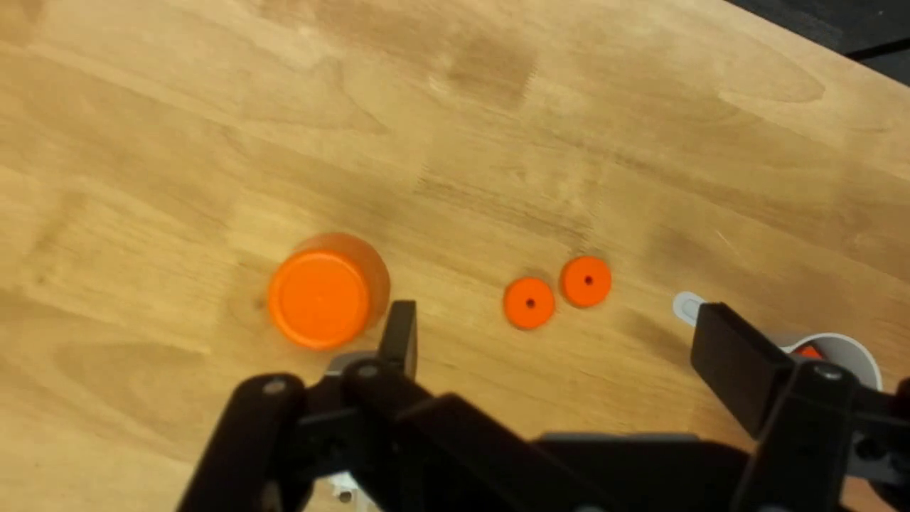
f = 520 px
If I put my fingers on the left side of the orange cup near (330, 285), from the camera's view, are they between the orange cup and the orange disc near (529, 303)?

no

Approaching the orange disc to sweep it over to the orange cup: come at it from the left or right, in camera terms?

right

